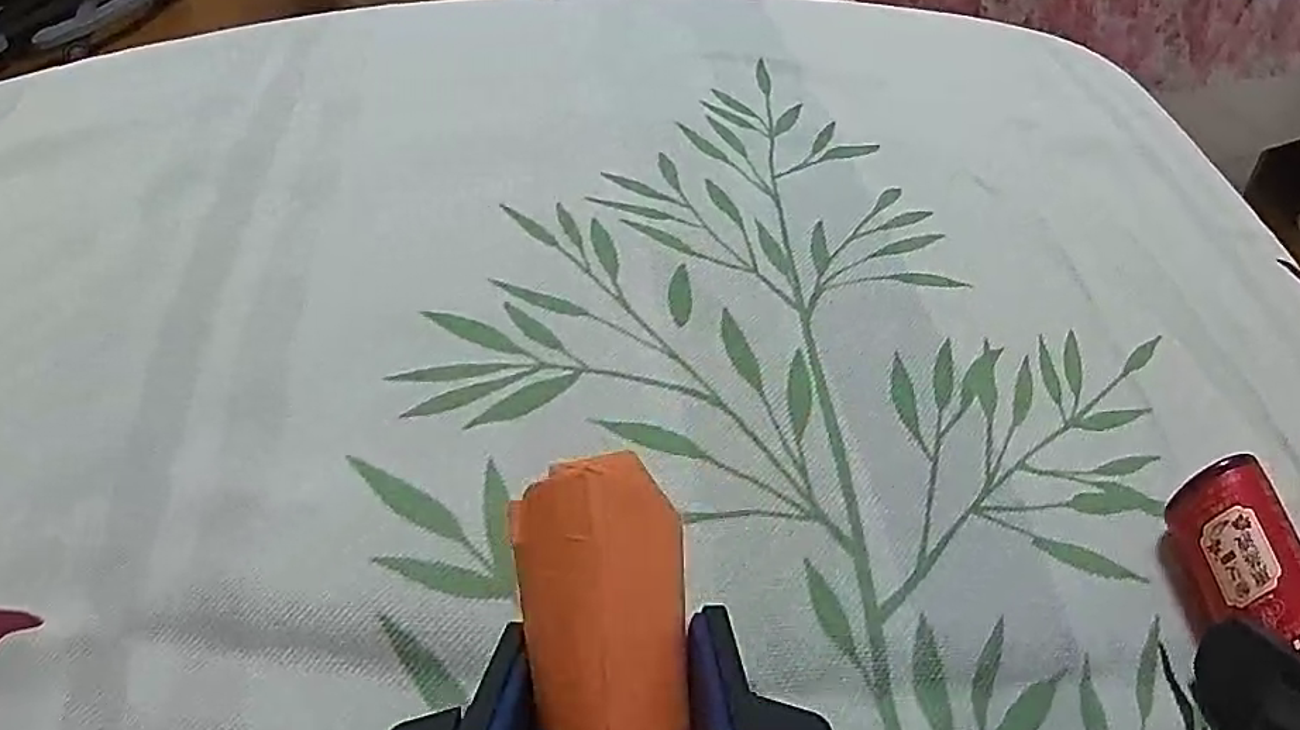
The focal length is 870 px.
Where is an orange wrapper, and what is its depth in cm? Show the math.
Position in the image: (597, 531)
Edges: (532, 675), (685, 652)
Span in the image = √((685 - 532)² + (675 - 652)²) = 155 px
Physical span ≈ 1.9 cm
Distance = focal length × physical span / span in the image = 870 × 1.9 / 155 = 10.7 cm
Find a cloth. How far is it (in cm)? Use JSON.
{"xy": [55, 544], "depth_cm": 13.7}
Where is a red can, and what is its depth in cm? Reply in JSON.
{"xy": [1247, 564], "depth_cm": 12.1}
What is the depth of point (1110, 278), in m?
0.199
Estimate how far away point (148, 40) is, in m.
1.689
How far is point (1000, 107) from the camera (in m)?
0.255
